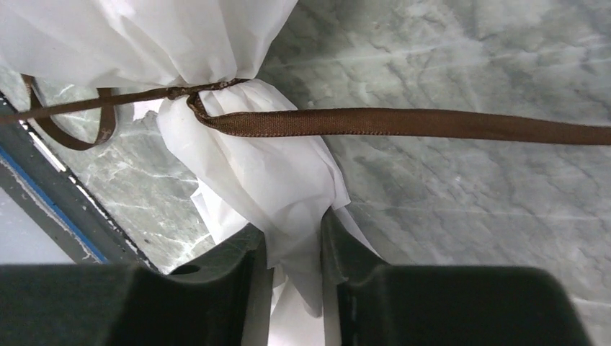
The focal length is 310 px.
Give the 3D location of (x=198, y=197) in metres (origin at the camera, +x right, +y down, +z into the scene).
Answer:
(-0.065, 0.015, 0.180)

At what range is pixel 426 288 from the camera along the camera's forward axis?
1.25 inches

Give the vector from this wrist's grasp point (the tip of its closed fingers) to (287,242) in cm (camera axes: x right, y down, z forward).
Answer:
(-0.3, 0.9, -2.9)

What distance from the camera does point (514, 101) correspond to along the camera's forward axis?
98 mm

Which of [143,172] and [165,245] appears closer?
[143,172]

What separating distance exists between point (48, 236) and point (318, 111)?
13.32 inches

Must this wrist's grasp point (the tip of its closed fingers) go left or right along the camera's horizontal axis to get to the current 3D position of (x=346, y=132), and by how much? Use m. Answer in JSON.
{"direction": "right", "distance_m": 0.019}

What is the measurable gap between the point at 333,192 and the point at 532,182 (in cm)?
7.1

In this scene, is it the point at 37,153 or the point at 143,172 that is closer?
the point at 143,172

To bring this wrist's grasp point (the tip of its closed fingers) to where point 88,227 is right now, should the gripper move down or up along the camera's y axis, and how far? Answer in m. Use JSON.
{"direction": "down", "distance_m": 0.030}

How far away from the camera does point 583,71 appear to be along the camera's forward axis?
88mm

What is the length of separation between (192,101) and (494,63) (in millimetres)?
102

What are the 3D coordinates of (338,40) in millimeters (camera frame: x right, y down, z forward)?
(10, -46, 110)

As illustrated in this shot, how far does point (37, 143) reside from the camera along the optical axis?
23.0 cm

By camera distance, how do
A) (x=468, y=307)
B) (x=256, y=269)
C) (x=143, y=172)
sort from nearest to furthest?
(x=468, y=307)
(x=256, y=269)
(x=143, y=172)

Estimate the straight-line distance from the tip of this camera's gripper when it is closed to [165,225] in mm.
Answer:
119

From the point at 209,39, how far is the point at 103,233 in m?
0.238

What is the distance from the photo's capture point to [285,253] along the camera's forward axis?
0.398 feet

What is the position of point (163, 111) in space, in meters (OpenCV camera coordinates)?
(-0.058, -0.024, 0.122)

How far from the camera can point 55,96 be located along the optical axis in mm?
193

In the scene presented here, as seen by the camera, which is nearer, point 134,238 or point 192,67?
point 192,67

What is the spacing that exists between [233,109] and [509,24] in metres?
0.091

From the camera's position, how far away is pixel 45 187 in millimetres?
263

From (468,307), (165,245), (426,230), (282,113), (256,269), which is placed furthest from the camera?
(165,245)

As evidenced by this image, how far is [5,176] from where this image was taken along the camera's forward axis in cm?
27.3

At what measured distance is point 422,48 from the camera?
101mm

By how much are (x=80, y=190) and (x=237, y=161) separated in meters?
0.198
